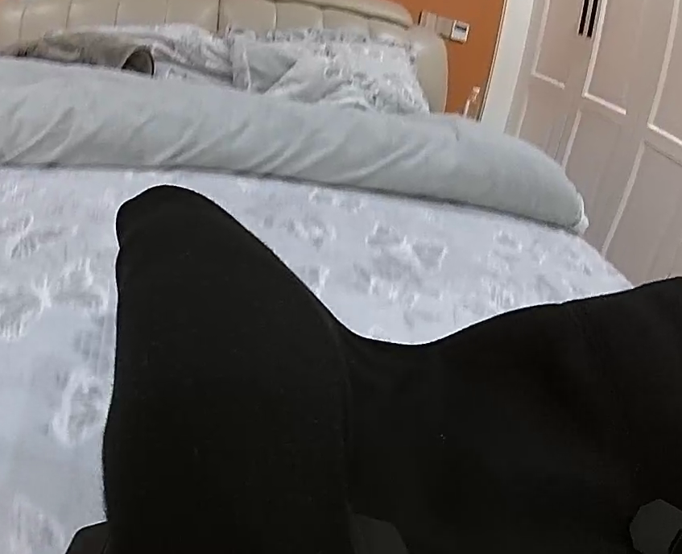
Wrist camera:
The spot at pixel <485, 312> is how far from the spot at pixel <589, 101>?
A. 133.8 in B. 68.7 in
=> B
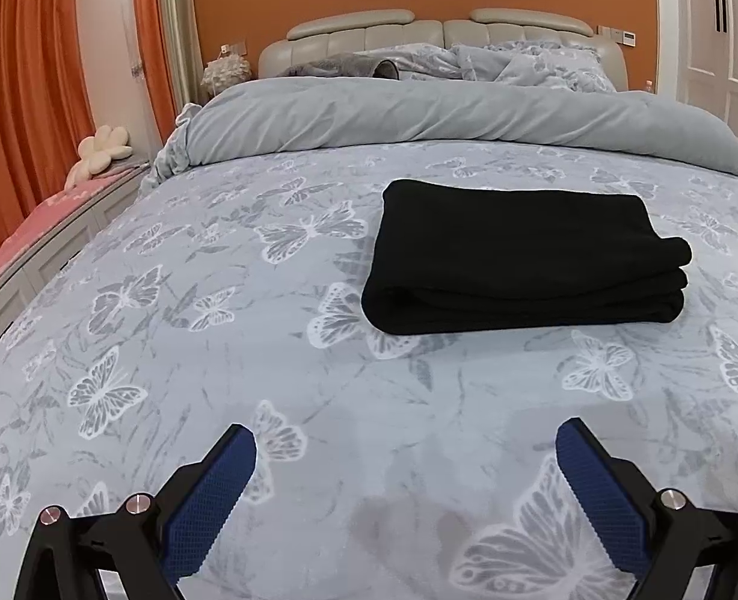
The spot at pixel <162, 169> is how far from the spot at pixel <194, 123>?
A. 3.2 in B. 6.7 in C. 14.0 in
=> B
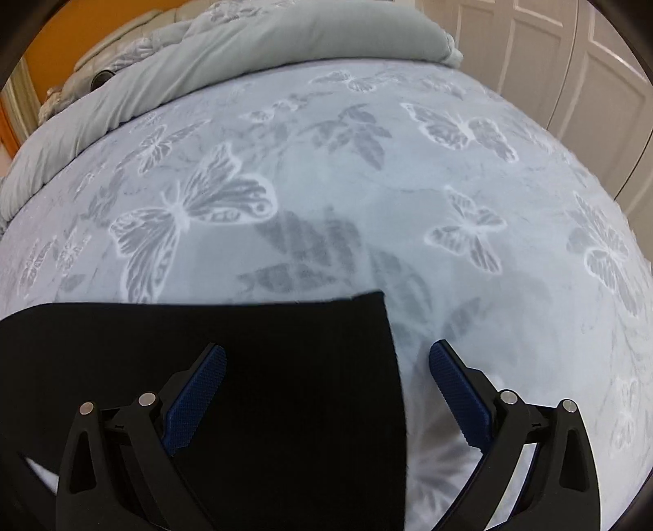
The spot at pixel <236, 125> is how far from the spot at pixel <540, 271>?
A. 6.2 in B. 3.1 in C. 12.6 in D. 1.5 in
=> C
